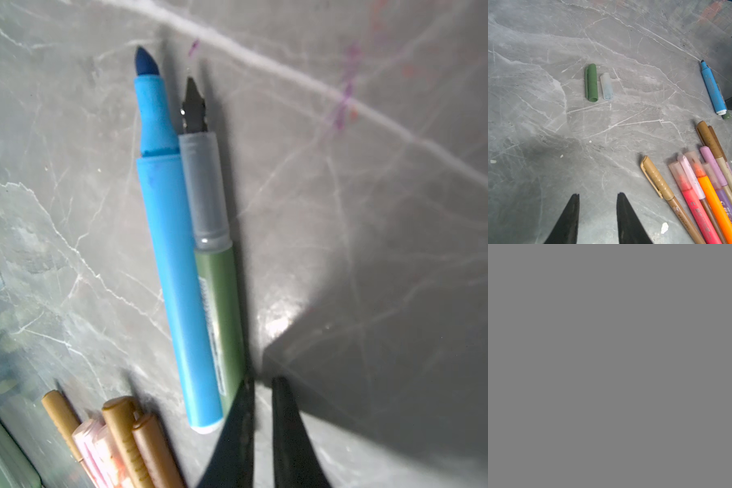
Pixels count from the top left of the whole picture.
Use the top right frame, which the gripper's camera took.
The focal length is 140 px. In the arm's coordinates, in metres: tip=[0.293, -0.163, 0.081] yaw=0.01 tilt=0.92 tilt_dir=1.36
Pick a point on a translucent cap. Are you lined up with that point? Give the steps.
Translucent cap: pixel (606, 86)
Where the gripper would land if lowered vertically: (581, 197)
Gap right in the picture ~ 0.030 m
Gap up in the picture ~ 0.143 m
Picture right, in the arm's axes = (cos(yaw), sin(yaw)) = (cos(0.01), sin(0.01)) = (1.000, 0.010)
Picture up, in the arm's axes = (-sin(yaw), cos(yaw)) = (-0.010, 1.000)
Move = gap right * picture right + gap up * picture up = 0.030 * (1.000, 0.010) + 0.143 * (-0.010, 1.000) = (0.029, 0.143) m
New position = tip + move = (0.293, -0.163) + (0.029, 0.143) = (0.322, -0.020) m
Distance to move = sqrt(0.029**2 + 0.143**2) = 0.146 m
Lined up (within 0.02 m)? 0.146 >= 0.02, so no
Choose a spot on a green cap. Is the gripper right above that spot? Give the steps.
Green cap: pixel (591, 83)
Where the gripper would land if lowered vertically: (581, 197)
Gap right in the picture ~ 0.006 m
Gap up in the picture ~ 0.139 m
Picture right, in the arm's axes = (cos(yaw), sin(yaw)) = (cos(0.01), sin(0.01)) = (1.000, 0.010)
Picture up, in the arm's axes = (-sin(yaw), cos(yaw)) = (-0.010, 1.000)
Move = gap right * picture right + gap up * picture up = 0.006 * (1.000, 0.010) + 0.139 * (-0.010, 1.000) = (0.005, 0.139) m
New position = tip + move = (0.293, -0.163) + (0.005, 0.139) = (0.298, -0.024) m
Distance to move = sqrt(0.005**2 + 0.139**2) = 0.139 m
Lined up (within 0.02 m)? 0.139 >= 0.02, so no
